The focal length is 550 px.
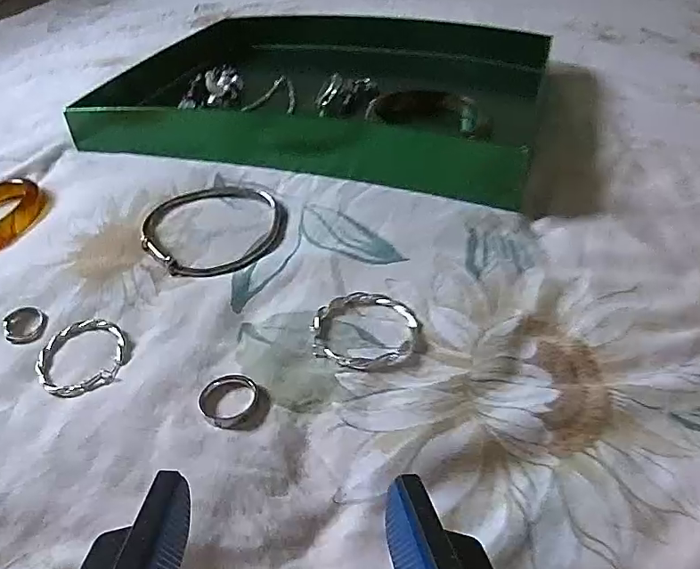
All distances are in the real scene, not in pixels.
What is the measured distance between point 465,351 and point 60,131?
1.185 feet

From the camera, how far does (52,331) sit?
21.2 centimetres

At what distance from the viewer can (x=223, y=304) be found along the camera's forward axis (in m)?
0.219

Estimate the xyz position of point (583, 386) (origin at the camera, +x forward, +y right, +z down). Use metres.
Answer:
(0.175, 0.081, 0.033)

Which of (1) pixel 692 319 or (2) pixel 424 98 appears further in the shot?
(2) pixel 424 98

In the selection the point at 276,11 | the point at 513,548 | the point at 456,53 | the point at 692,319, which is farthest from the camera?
the point at 276,11

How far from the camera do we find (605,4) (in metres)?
0.630

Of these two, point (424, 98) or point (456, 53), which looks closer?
point (424, 98)

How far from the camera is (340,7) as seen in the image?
0.586 m

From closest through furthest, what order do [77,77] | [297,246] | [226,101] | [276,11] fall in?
[297,246] < [226,101] < [77,77] < [276,11]

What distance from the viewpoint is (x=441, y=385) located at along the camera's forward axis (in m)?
0.181

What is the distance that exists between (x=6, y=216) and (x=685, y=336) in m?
0.353

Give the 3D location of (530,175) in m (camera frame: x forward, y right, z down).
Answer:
(0.279, 0.096, -0.059)

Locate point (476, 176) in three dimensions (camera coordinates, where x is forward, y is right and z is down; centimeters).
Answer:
(25.4, 6.1, -5.2)

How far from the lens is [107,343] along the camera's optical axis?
0.205 metres

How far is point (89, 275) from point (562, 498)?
0.718 feet

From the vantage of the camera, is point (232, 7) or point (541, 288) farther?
point (232, 7)

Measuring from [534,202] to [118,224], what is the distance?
0.211 meters

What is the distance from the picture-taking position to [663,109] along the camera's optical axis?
345 millimetres

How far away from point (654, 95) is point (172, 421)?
0.404 metres

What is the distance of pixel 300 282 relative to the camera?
0.226 m

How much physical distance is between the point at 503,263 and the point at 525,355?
5.2cm

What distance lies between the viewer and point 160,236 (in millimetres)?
258
